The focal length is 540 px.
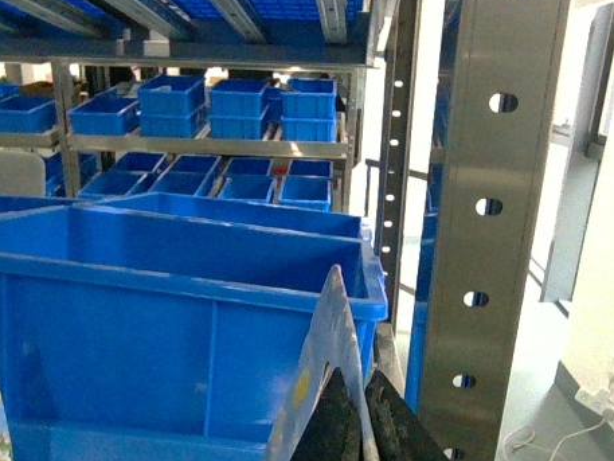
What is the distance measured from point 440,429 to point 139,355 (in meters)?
0.280

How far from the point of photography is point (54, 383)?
48.4cm

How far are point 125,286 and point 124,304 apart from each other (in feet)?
0.065

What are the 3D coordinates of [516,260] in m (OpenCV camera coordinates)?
(0.106, 0.015, 0.270)

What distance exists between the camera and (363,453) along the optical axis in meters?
0.078

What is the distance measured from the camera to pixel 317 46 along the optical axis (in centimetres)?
97.3

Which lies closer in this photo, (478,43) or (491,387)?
(478,43)

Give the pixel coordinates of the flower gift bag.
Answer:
(317, 344)

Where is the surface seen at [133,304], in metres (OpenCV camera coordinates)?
(-0.148, 0.064, 0.462)

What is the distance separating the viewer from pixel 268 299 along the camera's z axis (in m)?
0.448

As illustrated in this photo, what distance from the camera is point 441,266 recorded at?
0.901 ft

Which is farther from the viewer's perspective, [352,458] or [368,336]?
[368,336]

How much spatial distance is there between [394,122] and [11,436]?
67.6 centimetres

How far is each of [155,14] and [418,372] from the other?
727 millimetres

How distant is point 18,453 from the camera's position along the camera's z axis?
47.5cm

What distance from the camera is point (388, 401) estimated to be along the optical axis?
0.085m

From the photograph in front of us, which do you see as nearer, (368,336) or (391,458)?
(391,458)

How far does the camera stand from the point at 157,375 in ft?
1.550
